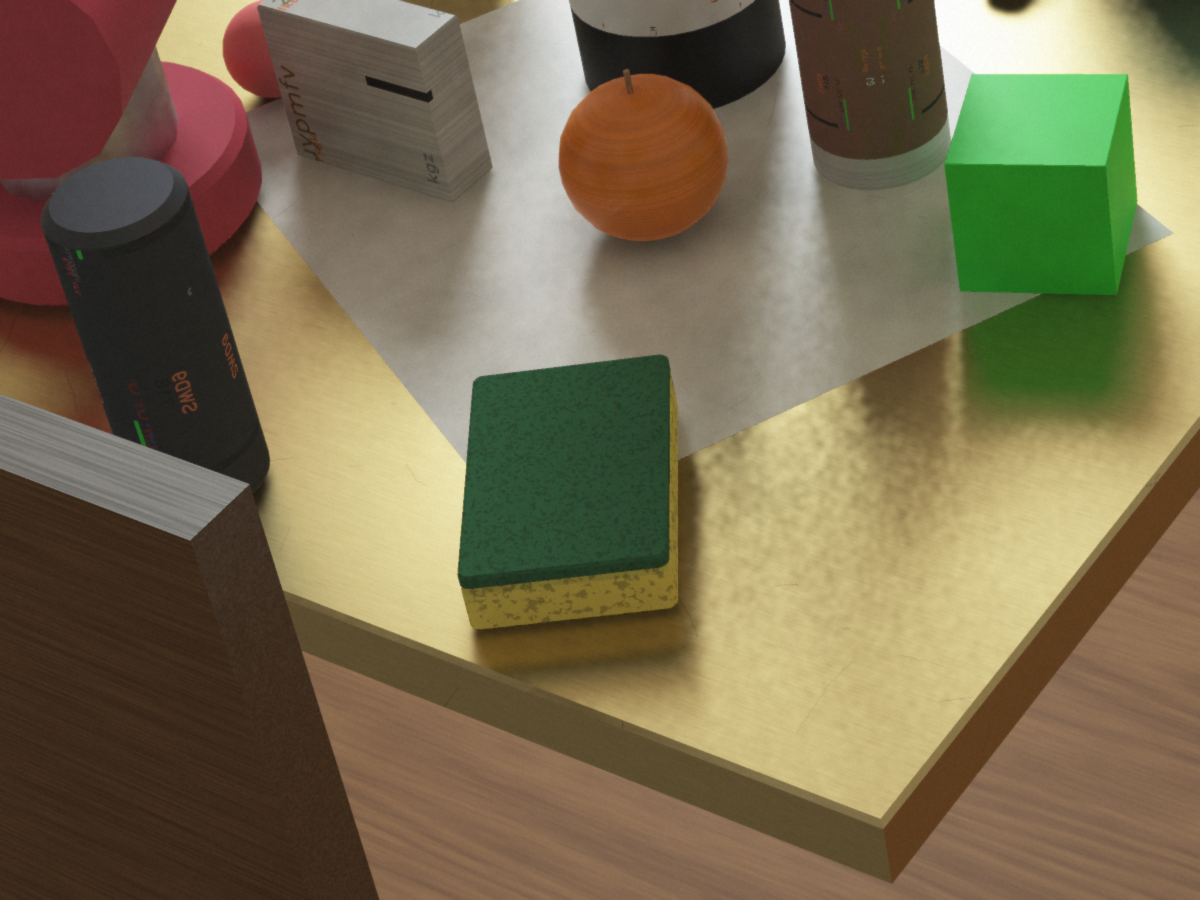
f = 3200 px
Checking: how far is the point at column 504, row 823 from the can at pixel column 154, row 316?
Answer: 1.09 meters.
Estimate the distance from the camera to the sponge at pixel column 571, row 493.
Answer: 1.13 meters.
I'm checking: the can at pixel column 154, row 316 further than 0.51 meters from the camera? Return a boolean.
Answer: True
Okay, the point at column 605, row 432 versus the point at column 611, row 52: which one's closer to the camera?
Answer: The point at column 605, row 432.
